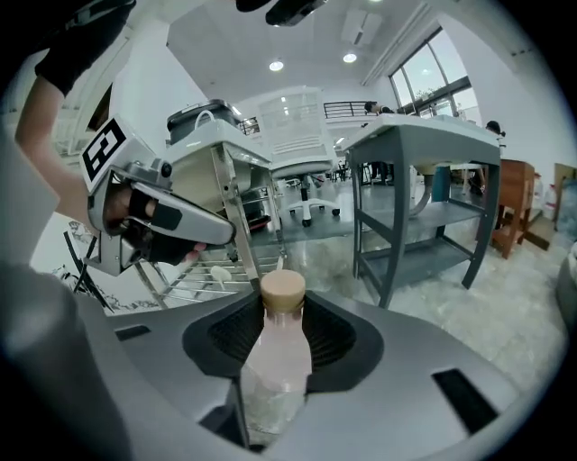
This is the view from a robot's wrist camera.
> How far back from the lens is the surface at (326,287)?
Around 77.6cm.
> Seen from the camera, which is farther off, the tan cap at (281,289) or the surface at (365,291)?
The surface at (365,291) lies farther out.
> Is the surface at (255,293) or is the surface at (312,262) the farther one from the camera?
It would be the surface at (312,262).
